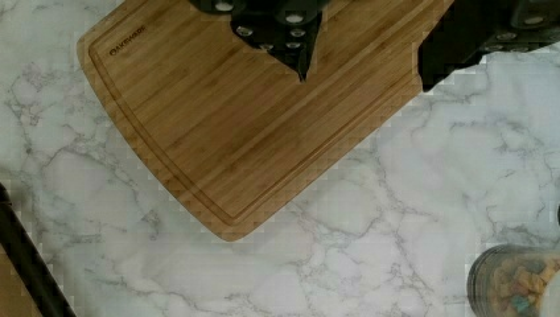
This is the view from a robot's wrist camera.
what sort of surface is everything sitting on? it's a white marble-look surface with gray veins.
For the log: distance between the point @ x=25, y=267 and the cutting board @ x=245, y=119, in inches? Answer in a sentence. The 3D distance between the point @ x=25, y=267 and the cutting board @ x=245, y=119 comes to 9.7 inches.
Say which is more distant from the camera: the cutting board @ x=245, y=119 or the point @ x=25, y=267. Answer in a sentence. Of the cutting board @ x=245, y=119 and the point @ x=25, y=267, the more distant from the viewpoint is the cutting board.
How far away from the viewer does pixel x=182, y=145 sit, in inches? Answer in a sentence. From the viewpoint of this photo, pixel x=182, y=145 is 17.4 inches away.
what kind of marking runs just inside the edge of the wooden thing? a thin carved groove
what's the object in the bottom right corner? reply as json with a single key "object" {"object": "clear container with small orange-brown pieces inside"}
